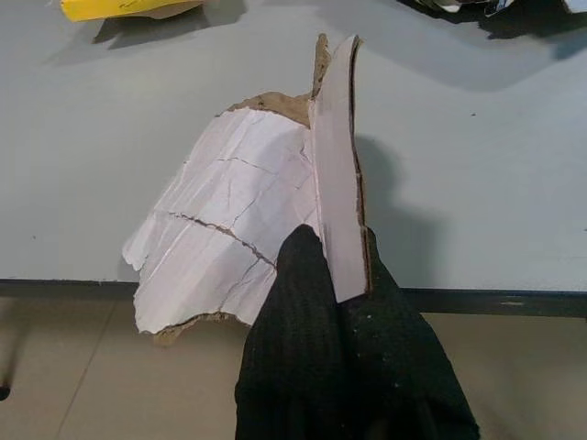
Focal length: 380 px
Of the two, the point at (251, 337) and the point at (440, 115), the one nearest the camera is the point at (251, 337).
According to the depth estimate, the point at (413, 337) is 6.1cm from the camera.
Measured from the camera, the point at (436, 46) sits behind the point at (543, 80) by 3.0cm.
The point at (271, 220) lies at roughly 11.7cm from the camera.
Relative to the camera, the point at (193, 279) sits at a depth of 11.3cm.
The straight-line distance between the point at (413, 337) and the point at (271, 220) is 6.6cm.
